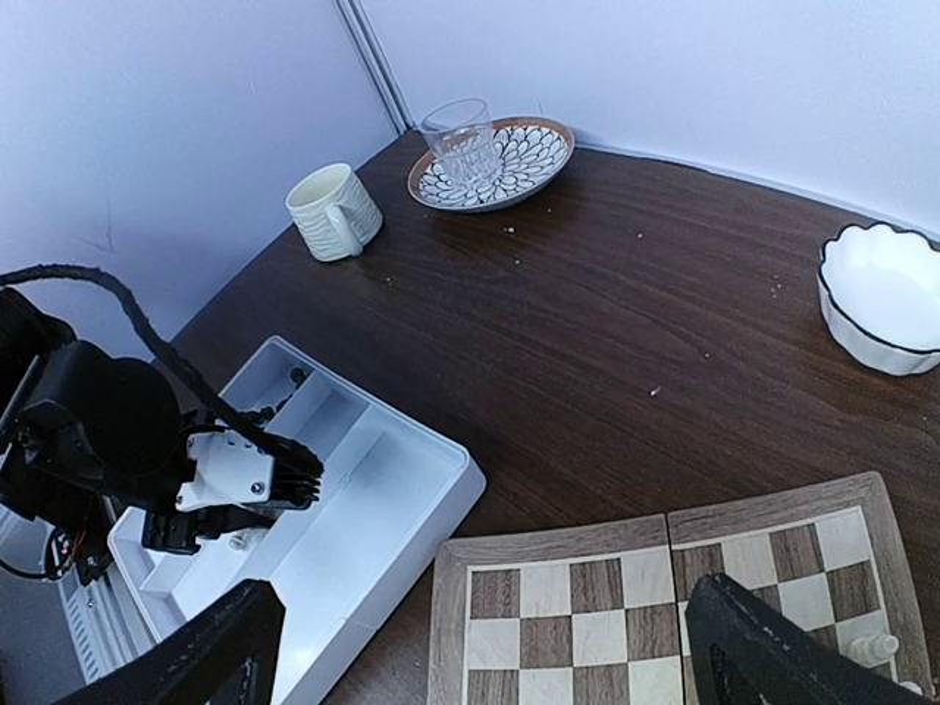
| the white bowl located at (879, 272) z-depth | 327mm |
| L/R of the white bowl located at (879, 272) w.r.t. gripper | Right |
| left or right the white two-compartment tray located at (341, 561) | Left |
| the white two-compartment tray located at (341, 561) depth estimate | 333mm |
